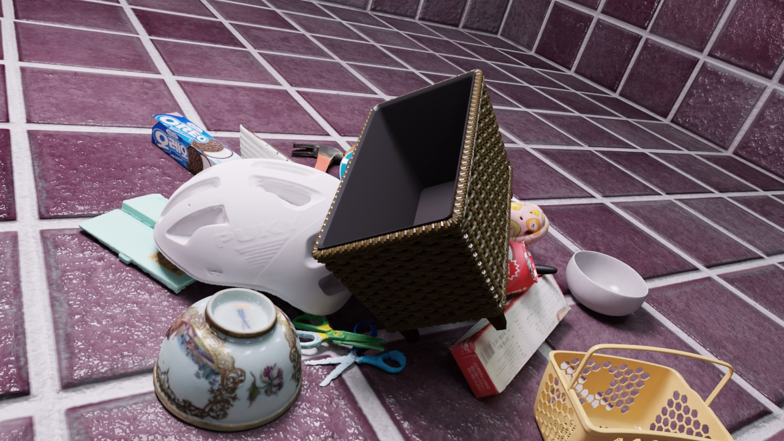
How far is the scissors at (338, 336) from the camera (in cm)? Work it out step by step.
Edge pixels: (299, 336), (382, 339)
True span parallel to the image plane ≈ 10.3 cm
Span in the image = √((382 - 299)² + (339 - 336)²) = 83 px
Focal length ≈ 560 px
Distance = focal length · true span / span in the image = 560 · 10.3 / 83 = 69.5 cm
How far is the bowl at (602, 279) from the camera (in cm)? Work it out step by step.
Edge pixels: (567, 262), (642, 303)
True span parallel to the image plane ≈ 14.6 cm
Span in the image = √((642 - 567)² + (303 - 262)²) = 85 px
Distance = focal length · true span / span in the image = 560 · 14.6 / 85 = 96.2 cm
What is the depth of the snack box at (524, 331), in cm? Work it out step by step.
Edge pixels: (465, 378), (560, 290)
True span parallel to the image plane ≈ 18.4 cm
Span in the image = √((560 - 465)² + (378 - 290)²) = 129 px
Distance = focal length · true span / span in the image = 560 · 18.4 / 129 = 79.9 cm
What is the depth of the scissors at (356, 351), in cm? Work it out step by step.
Edge pixels: (305, 364), (406, 359)
True span parallel to the image plane ≈ 12.6 cm
Span in the image = √((406 - 305)² + (364 - 359)²) = 101 px
Distance = focal length · true span / span in the image = 560 · 12.6 / 101 = 69.9 cm
